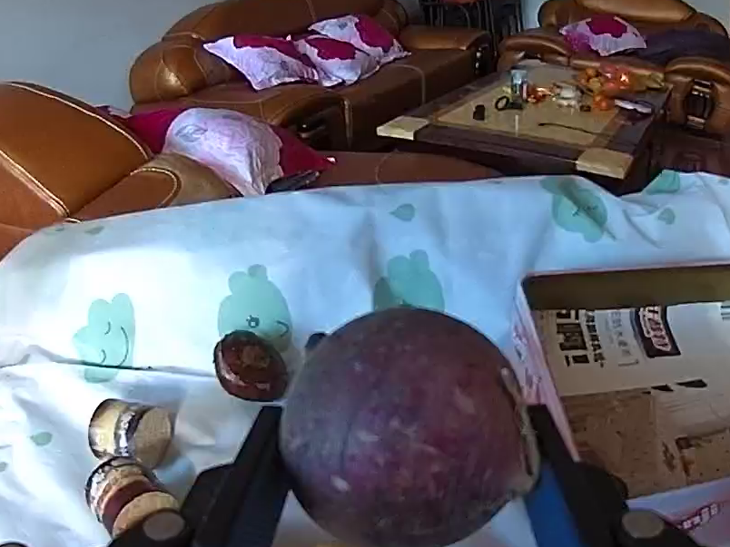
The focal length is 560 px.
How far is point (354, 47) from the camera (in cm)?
271.4
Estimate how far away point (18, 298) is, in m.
0.306
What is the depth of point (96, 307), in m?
0.308
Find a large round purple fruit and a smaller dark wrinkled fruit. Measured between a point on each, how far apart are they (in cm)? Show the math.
Large round purple fruit: at (406, 442), depth ≈ 8.7 cm
Smaller dark wrinkled fruit: at (249, 368), depth ≈ 27.4 cm
Offset in the image plane ≈ 8.1 cm
Depth offset = 27.4 − 8.7 = 18.7 cm
Straight-line distance = √(offset in the image plane² + depth offset²) = √(8.1² + 18.7²) = 20.4 cm
